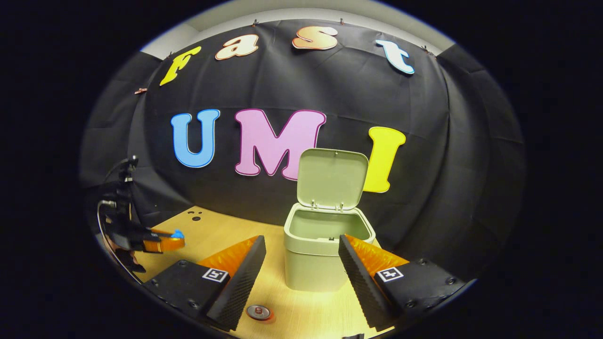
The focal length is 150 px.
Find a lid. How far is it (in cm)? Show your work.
Position in the image: (331, 175)
Edge pixels: (298, 176), (364, 182)
Span in the image = √((364 − 298)² + (182 − 176)²) = 66 px
Physical span ≈ 18.8 cm
Depth = focal length × physical span ÷ span in the image = 150 × 18.8 ÷ 66 = 42.7 cm
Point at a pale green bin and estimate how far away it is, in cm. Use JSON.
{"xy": [325, 217], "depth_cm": 45.9}
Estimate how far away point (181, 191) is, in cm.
68.4
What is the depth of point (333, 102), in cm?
48.0
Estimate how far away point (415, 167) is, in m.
0.515
